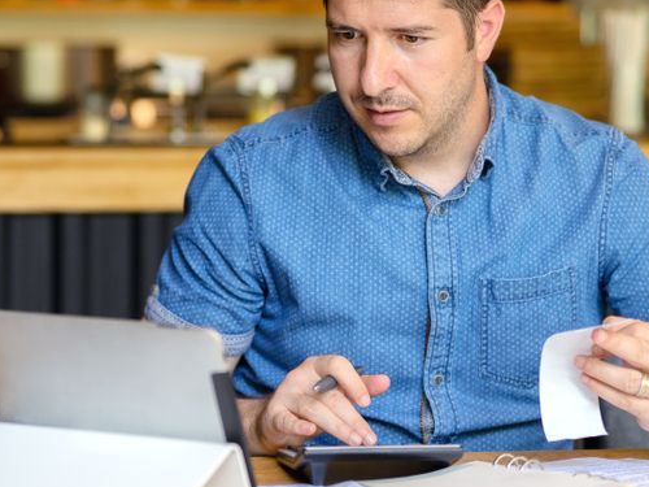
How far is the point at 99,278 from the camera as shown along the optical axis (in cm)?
380

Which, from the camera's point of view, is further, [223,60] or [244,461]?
[223,60]

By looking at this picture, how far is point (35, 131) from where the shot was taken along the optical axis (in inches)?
194

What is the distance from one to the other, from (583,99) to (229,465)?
297cm

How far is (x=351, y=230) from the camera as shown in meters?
1.97

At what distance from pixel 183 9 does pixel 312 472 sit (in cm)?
485

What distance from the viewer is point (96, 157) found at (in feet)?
12.1

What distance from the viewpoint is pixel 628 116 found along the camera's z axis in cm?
387

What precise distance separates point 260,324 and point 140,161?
1718mm

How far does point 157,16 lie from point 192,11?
0.36 m

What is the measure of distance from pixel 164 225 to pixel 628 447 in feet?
6.15

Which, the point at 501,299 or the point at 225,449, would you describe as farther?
the point at 501,299

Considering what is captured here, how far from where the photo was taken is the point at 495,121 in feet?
6.58

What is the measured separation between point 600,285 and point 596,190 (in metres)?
0.12

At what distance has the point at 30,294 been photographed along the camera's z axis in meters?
3.78

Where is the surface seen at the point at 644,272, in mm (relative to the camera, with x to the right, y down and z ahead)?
(384, 34, 1985)

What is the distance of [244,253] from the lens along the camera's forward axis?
1984 millimetres

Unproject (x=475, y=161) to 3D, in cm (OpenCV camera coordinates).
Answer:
(18, -10, 197)

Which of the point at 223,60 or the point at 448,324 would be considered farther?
the point at 223,60

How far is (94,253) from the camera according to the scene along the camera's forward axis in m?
3.78

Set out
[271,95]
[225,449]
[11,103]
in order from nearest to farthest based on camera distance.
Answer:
[225,449] → [271,95] → [11,103]

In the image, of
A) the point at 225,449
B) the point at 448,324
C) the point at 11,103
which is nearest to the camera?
the point at 225,449

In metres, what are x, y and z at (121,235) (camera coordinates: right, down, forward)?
(-0.46, -0.02, 3.78)
